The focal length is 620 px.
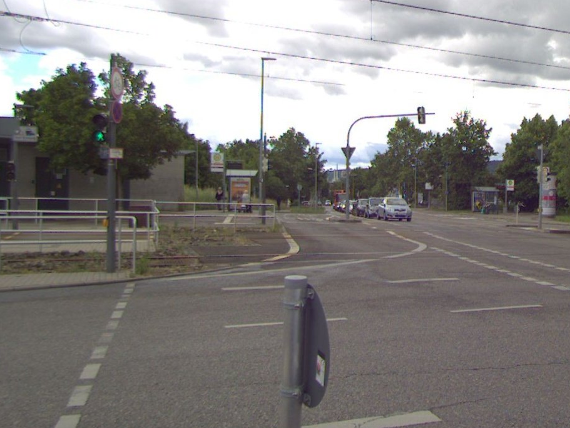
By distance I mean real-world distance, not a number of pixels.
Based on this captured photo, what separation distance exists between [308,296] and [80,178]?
91.3 ft

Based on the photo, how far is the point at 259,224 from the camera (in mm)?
26795

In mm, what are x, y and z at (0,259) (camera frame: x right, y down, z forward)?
(-5956, 918, 14870)

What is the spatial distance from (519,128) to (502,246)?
196 feet

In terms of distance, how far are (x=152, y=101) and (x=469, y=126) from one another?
46.8 m

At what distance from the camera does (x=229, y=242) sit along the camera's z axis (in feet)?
59.8

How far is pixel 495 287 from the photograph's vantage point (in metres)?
9.80

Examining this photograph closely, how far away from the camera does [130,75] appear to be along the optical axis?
1237 inches

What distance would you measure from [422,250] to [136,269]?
781 centimetres

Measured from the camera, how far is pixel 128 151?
1301 inches

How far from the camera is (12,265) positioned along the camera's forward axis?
43.2 feet

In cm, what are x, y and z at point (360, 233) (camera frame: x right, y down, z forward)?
(288, 70, 2325)

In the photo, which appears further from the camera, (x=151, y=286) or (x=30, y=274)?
(x=30, y=274)

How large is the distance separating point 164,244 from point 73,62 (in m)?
15.4

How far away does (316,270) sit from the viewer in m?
12.6

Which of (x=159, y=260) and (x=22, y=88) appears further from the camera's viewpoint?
(x=22, y=88)

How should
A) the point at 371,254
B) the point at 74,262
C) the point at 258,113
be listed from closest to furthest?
the point at 74,262, the point at 371,254, the point at 258,113

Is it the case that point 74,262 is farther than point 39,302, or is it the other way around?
point 74,262

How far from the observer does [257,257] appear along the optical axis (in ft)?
49.0

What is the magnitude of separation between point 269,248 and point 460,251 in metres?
5.14

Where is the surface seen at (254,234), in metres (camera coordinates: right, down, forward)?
(-0.98, 0.67, 21.85)

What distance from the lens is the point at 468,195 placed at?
73.5 m

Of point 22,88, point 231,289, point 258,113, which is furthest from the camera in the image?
point 22,88
